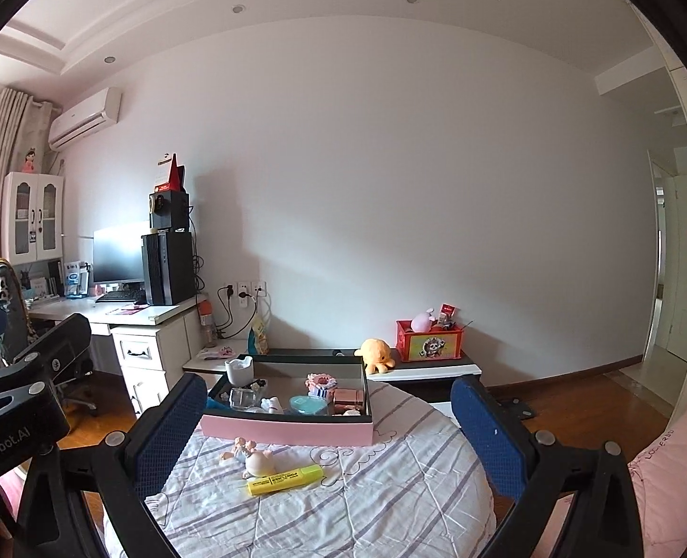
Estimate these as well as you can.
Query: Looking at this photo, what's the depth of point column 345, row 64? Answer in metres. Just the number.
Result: 1.46
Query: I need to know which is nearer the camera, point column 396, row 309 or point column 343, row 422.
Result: point column 343, row 422
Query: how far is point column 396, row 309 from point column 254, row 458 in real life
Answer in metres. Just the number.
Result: 1.36
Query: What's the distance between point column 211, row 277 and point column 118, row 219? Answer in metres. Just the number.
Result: 0.87
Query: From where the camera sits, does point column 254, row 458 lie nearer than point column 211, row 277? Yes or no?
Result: Yes
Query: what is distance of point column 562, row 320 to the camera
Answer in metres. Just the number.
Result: 1.64
